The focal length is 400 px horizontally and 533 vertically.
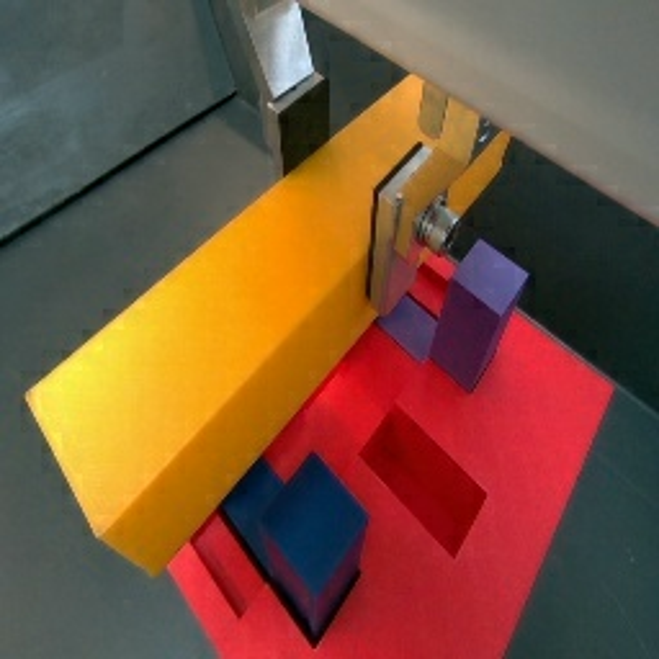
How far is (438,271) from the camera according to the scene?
286 mm

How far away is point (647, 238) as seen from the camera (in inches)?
9.91

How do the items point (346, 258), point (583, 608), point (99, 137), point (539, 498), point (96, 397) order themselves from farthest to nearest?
point (99, 137) → point (583, 608) → point (539, 498) → point (346, 258) → point (96, 397)

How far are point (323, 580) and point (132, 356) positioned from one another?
8.7 cm

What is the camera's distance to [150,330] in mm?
104

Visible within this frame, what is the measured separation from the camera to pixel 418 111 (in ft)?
0.504

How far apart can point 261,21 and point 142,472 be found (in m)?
0.093

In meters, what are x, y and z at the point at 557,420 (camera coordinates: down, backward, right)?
(0.040, -0.230, 0.136)

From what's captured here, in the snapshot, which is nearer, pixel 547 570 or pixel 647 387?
pixel 547 570

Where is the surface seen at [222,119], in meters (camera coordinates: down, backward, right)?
(-0.185, -0.470, -0.117)

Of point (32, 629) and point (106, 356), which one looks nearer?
point (106, 356)

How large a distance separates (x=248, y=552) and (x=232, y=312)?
13.8 centimetres

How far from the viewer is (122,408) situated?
94 mm

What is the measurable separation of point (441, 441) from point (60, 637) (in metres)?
0.231

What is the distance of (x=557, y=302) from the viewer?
31.2 centimetres

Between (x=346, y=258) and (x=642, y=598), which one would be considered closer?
(x=346, y=258)

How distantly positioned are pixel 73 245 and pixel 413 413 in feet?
1.085

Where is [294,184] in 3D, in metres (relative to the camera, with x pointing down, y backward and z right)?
(-0.036, -0.132, -0.009)

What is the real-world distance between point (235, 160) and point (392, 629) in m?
0.369

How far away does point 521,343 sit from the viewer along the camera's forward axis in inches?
10.08

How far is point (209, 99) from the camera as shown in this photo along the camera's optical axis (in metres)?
0.472

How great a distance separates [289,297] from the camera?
0.357ft

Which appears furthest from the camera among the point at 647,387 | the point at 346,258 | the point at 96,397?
the point at 647,387
